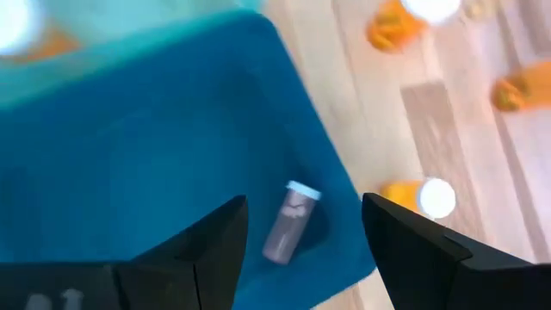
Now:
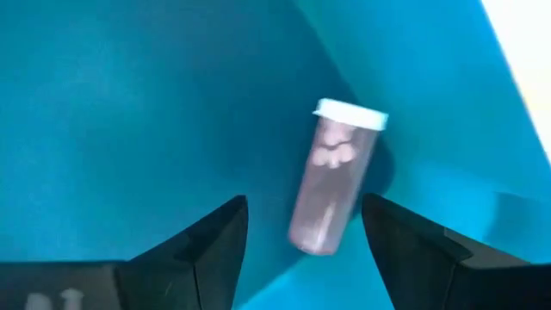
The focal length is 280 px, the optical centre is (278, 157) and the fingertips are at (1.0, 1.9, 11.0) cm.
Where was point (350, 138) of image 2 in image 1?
[304, 203]
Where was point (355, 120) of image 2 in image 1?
[306, 193]
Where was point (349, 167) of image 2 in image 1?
[301, 218]
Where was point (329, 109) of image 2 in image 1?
[293, 185]
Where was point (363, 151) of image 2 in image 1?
[307, 212]
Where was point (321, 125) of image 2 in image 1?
[289, 194]
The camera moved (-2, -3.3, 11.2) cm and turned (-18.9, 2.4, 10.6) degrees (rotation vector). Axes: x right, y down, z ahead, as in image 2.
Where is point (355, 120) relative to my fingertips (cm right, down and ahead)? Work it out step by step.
Match in image 1: (306, 193)
Lens distortion: small
With the camera's turn undone = (306, 193) rotated by (18.9, -2.4, -10.6) degrees = (292, 95)
Parallax in x = 292 - 355 = -63 px
Pixels from centre = 292 - 278 = 14 px
Depth = (focal length * move right - pixels from centre * move ahead) / parallax = (280 * (-2) - 14 * 11.2) / (-63) = (-560 - 156.8) / (-63) = -716.8 / (-63) = 11.4 cm
Right of the camera = (x - centre x) * depth / focal length = (355 - 278) * 11.4 / 280 = 3.1 cm
Down from the camera = (y - centre y) * depth / focal length = (120 - 157) * 11.4 / 280 = -1.5 cm
Offset = (right, down, depth) - fingertips = (3.1, -1.5, 11.4) - (1.0, 1.9, 11.0) = (2.1, -3.4, 0.4) cm
Between the fingers? no
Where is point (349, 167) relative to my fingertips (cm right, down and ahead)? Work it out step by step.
Match in image 1: (301, 218)
Lens distortion: small
With the camera's turn undone = (301, 218) rotated by (18.9, -2.4, -10.6) degrees = (291, 121)
Parallax in x = 291 - 349 = -58 px
Pixels from centre = 291 - 278 = 13 px
Depth = (focal length * move right - pixels from centre * move ahead) / parallax = (280 * (-2) - 13 * 11.2) / (-58) = (-560 - 145.6) / (-58) = -705.6 / (-58) = 12.2 cm
Right of the camera = (x - centre x) * depth / focal length = (349 - 278) * 12.2 / 280 = 3.1 cm
Down from the camera = (y - centre y) * depth / focal length = (167 - 157) * 12.2 / 280 = 0.4 cm
Offset = (right, down, depth) - fingertips = (3.1, 0.4, 12.2) - (1.0, 1.9, 11.0) = (2.1, -1.5, 1.2) cm
Between the fingers? no
